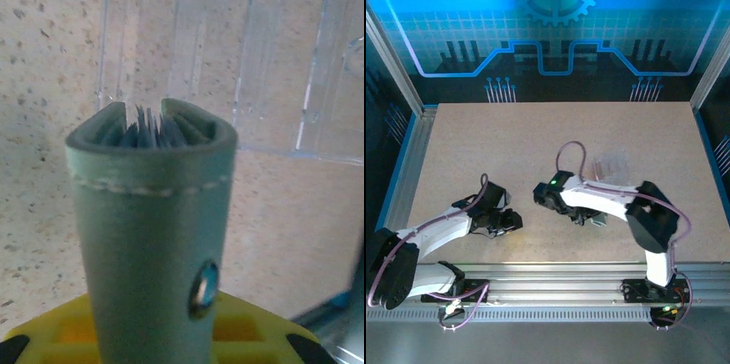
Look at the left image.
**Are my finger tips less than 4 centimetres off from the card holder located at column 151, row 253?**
nope

